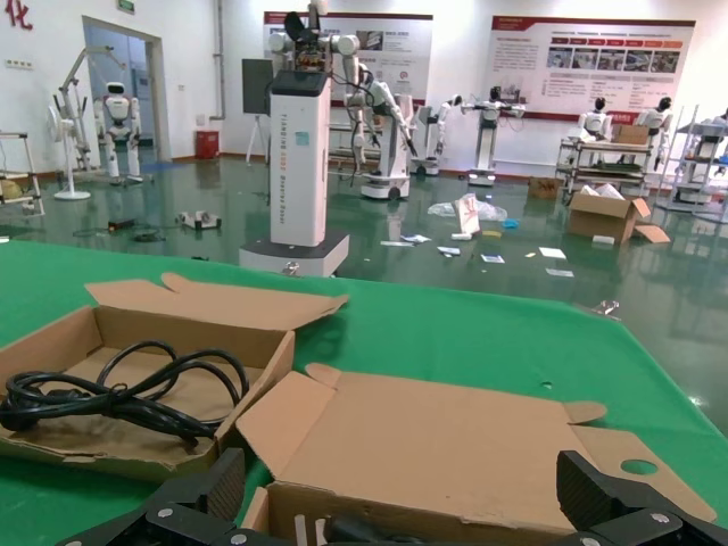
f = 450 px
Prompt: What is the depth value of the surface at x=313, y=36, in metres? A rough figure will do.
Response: 2.50 metres

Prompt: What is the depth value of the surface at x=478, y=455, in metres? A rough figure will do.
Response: 0.36 metres

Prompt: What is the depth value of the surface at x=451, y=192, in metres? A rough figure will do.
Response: 6.01 metres

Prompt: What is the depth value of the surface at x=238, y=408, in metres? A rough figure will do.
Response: 0.36 metres

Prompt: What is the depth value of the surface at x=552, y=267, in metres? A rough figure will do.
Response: 3.54 metres

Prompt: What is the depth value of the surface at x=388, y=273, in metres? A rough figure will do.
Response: 3.21 metres

